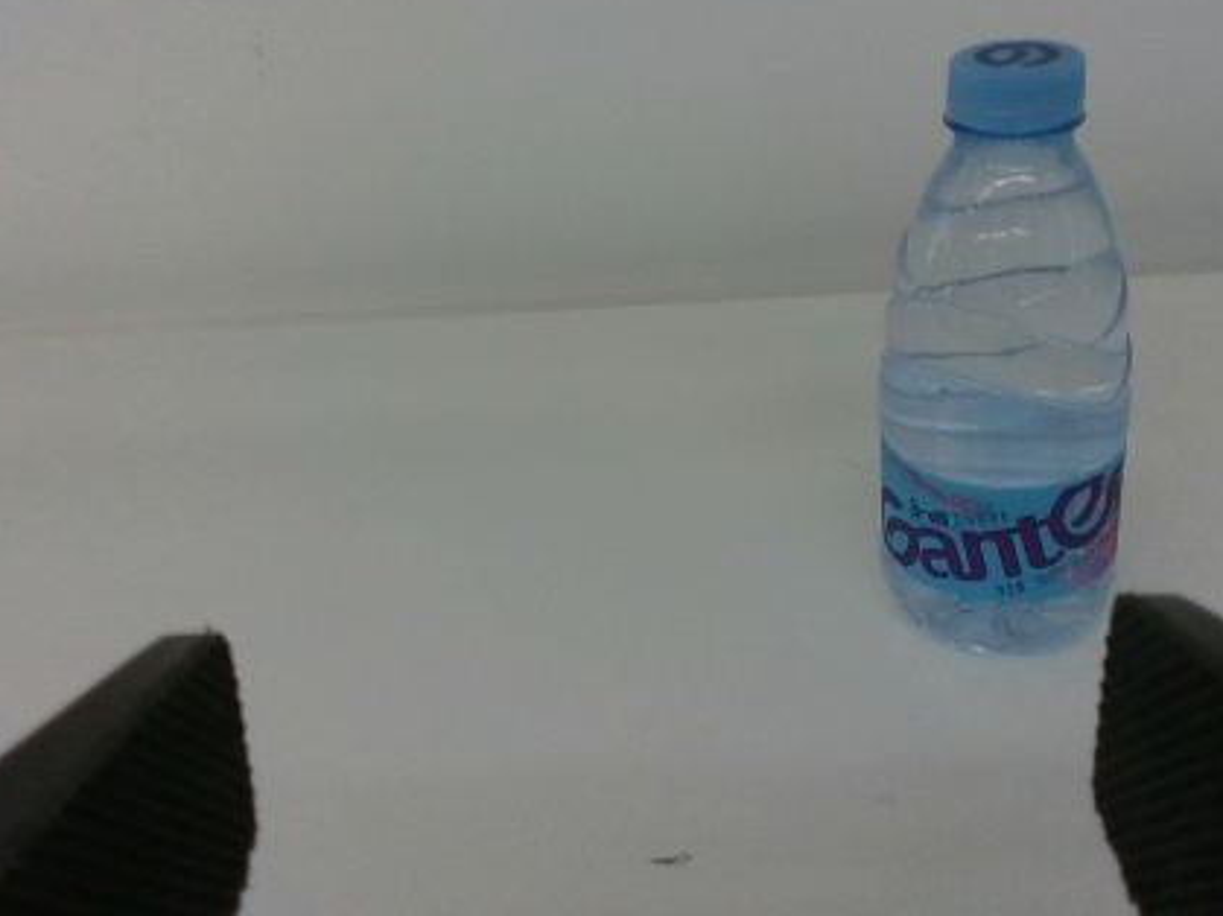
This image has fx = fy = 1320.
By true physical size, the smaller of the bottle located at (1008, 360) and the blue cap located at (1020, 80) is the blue cap.
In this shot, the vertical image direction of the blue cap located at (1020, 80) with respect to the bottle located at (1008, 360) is up.
